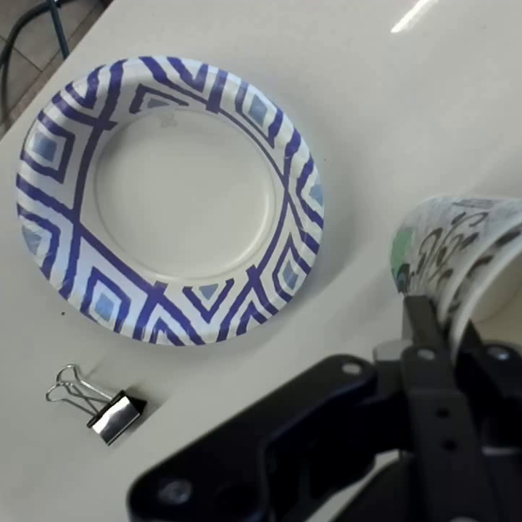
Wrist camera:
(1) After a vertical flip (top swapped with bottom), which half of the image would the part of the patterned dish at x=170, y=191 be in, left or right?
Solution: Left
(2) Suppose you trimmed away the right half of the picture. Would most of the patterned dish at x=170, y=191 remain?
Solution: Yes
